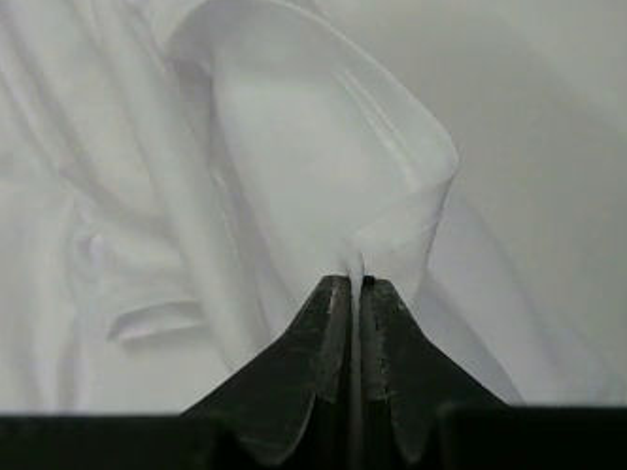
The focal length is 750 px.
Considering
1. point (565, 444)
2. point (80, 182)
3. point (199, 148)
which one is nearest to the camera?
point (565, 444)

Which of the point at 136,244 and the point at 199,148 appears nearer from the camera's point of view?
the point at 199,148

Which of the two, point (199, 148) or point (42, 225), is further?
point (42, 225)

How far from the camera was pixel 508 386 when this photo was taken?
0.31 m

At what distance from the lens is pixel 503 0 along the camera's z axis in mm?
310

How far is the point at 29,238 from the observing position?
11.92 inches

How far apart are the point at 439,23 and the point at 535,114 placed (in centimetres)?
5.7

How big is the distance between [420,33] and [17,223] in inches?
7.15

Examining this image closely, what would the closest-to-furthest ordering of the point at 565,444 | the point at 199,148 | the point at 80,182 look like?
the point at 565,444 < the point at 199,148 < the point at 80,182

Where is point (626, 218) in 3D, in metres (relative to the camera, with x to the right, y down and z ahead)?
(0.137, -0.007, 0.318)

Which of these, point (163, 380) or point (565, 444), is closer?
point (565, 444)

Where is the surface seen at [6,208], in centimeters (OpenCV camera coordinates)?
(-12.2, -1.1, 30.2)

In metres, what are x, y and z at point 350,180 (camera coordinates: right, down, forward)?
(0.009, -0.013, 0.178)

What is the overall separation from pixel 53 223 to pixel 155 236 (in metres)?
0.04

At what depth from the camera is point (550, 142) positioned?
1.031 ft

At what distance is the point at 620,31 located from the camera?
31.4cm

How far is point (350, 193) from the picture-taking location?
0.18 m

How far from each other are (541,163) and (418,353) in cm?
23.3

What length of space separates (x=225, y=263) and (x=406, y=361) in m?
0.16

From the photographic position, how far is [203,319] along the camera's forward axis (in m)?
0.31

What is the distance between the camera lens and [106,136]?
0.991 ft

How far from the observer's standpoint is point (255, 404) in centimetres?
8.6

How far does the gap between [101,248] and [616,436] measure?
289mm
